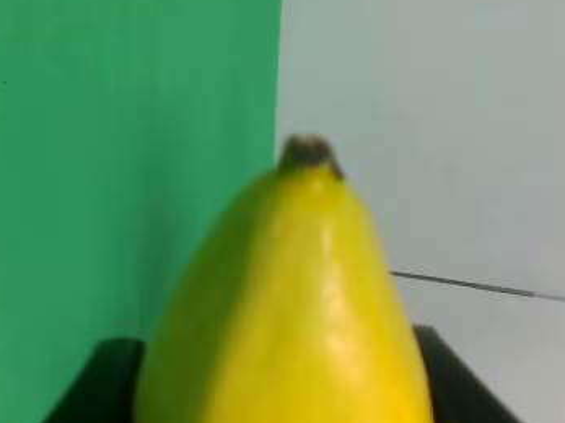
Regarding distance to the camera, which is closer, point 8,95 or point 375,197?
point 8,95

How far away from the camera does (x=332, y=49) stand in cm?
61.9

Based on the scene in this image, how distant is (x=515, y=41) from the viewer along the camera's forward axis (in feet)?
1.953

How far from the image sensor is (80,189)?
39.8 centimetres

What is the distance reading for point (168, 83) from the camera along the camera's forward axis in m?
0.468

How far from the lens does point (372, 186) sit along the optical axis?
0.633m

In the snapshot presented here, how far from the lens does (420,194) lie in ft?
2.059

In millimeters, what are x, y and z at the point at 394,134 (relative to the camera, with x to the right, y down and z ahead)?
(70, -48, 622)

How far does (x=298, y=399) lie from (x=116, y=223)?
35.0cm

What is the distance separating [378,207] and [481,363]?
11.6cm

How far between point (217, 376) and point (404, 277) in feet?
1.828

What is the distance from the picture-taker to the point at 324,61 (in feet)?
2.039

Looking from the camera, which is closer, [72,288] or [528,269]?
[72,288]

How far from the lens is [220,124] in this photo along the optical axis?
0.548m

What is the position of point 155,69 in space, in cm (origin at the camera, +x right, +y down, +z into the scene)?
(-5.9, -6.6, 45.2)

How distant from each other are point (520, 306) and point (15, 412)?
1.167 ft

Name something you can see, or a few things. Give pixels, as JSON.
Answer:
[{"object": "banana", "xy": [289, 373]}]

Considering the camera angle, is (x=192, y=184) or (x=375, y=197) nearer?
(x=192, y=184)
